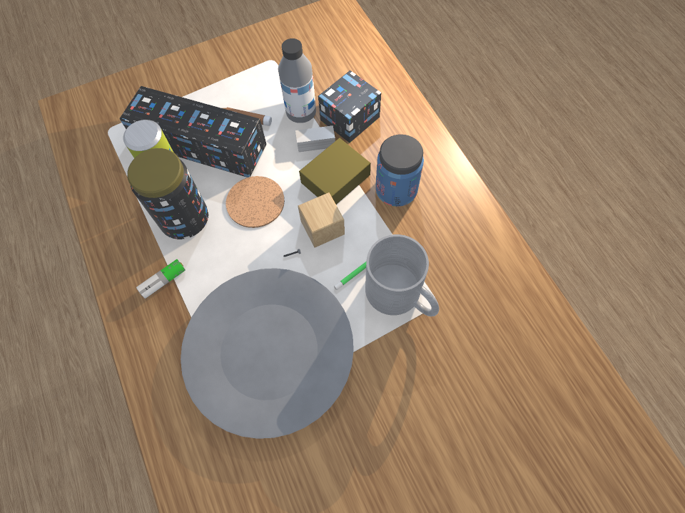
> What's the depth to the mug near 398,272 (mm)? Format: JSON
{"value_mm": 763}
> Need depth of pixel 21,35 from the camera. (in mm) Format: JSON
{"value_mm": 2133}
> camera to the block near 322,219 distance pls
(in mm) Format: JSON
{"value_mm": 749}
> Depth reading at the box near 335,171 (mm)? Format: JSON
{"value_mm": 801}
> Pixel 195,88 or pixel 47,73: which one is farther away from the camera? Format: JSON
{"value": "pixel 47,73"}
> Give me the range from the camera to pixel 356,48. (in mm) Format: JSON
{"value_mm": 954}
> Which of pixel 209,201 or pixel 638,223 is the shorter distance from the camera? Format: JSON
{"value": "pixel 209,201"}
